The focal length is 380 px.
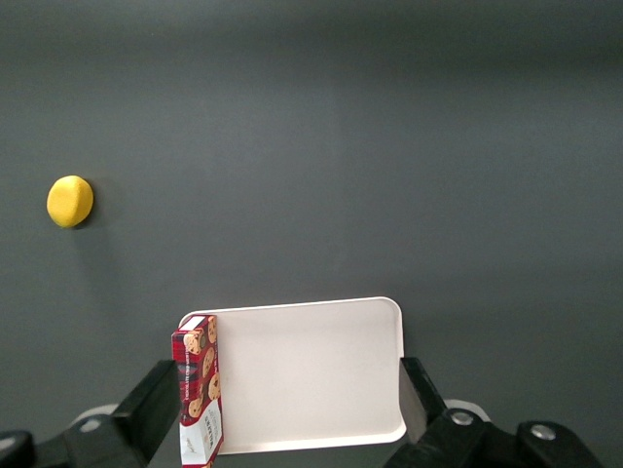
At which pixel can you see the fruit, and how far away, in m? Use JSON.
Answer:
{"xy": [71, 201], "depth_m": 0.592}

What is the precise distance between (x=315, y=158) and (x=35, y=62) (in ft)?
1.545

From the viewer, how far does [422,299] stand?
62.9cm

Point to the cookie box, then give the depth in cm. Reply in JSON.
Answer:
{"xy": [199, 390], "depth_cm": 57.9}

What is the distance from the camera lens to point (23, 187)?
623 mm

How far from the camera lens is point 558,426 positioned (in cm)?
9.5

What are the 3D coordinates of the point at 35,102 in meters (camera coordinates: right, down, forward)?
(-0.450, -0.220, 0.606)

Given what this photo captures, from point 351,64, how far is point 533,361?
0.577 metres

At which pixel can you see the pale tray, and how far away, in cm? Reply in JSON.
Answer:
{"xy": [311, 370], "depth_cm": 64.6}

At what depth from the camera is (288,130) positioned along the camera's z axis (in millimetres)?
604

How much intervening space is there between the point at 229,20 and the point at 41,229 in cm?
46.3

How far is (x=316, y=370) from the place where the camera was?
64.6 centimetres

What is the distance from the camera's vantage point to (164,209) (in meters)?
0.623

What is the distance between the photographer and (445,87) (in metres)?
0.593

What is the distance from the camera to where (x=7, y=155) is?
61.7 centimetres

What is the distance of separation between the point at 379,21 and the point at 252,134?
262 millimetres

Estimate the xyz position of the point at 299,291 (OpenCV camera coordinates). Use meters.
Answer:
(-0.025, 0.087, 0.635)
